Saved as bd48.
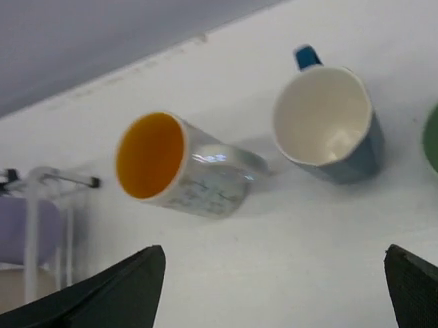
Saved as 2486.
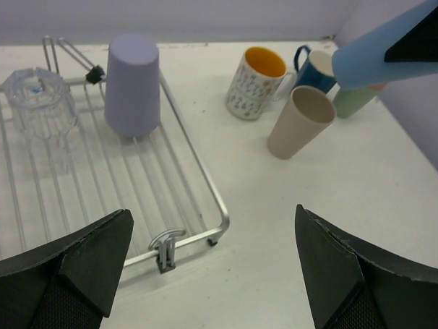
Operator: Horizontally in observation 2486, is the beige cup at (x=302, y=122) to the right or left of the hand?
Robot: right
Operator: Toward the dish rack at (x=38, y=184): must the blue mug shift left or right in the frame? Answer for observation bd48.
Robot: left
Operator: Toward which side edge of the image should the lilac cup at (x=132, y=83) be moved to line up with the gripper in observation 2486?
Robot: right
